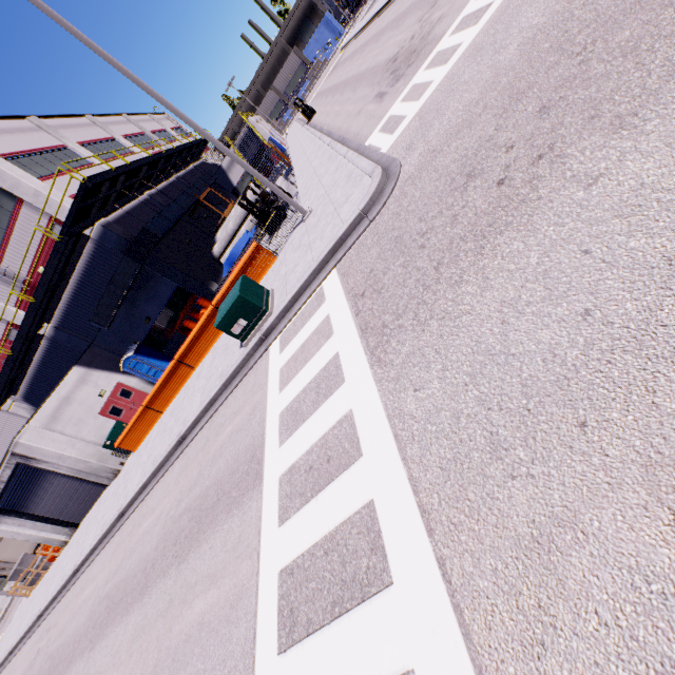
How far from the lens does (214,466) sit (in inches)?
322

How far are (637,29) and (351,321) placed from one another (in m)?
5.25

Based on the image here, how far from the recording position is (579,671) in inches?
76.4

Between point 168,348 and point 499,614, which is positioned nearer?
point 499,614

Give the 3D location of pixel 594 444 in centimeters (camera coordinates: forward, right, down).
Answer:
(241, 183, 76)

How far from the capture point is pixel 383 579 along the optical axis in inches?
126

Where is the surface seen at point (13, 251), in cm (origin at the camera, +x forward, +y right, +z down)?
(1895, -1821, -483)

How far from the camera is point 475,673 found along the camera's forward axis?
7.58 feet

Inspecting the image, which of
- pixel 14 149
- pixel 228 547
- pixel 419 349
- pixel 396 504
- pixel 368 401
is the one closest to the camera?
pixel 396 504

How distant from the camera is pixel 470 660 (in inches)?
93.0

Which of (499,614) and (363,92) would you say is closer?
(499,614)

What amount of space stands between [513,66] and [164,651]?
11951mm

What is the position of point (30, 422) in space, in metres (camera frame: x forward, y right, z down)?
(17.05, -15.53, 4.29)

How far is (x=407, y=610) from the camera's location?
288cm

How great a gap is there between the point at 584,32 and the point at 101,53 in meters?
11.4

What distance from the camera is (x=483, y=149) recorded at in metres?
5.51

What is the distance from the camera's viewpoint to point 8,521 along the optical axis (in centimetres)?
1947

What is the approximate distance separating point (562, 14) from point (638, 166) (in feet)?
14.9

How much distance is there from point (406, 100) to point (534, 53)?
5.45 meters

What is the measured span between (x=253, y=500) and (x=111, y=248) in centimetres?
1970

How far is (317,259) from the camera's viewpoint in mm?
8672

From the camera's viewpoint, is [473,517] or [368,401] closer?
[473,517]

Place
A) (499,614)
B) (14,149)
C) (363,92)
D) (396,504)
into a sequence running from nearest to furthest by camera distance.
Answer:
(499,614)
(396,504)
(363,92)
(14,149)
